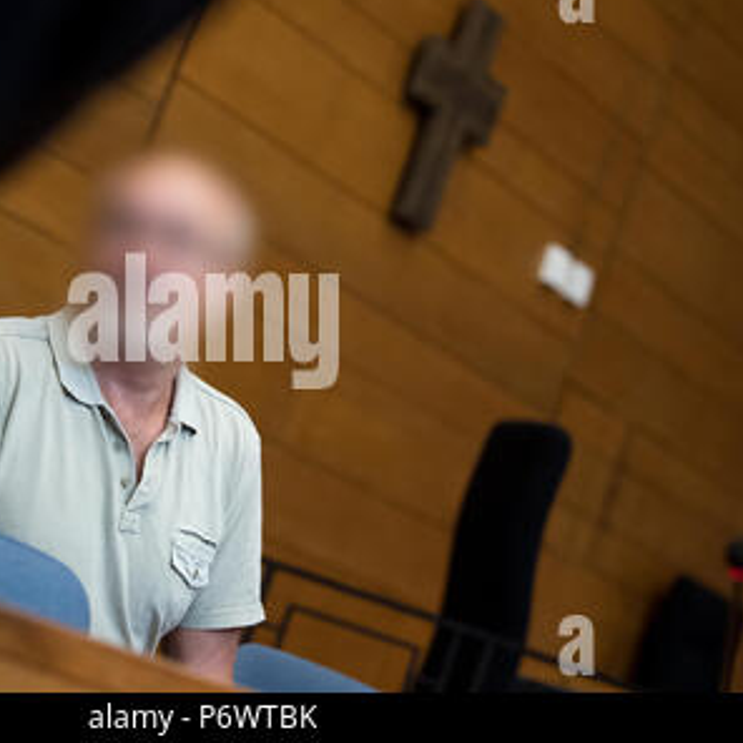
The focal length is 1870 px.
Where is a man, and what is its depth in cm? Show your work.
Position in the image: (106, 435)
Edge pixels: (106, 179), (126, 646)
Apparent size = √((126 - 106)² + (646 - 179)²) = 467 px
Real size ≈ 65.5 cm
Distance = focal length · real size / apparent size = 1870 · 65.5 / 467 = 262.3 cm
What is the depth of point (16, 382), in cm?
263.7
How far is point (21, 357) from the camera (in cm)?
265.1
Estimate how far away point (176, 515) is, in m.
2.63
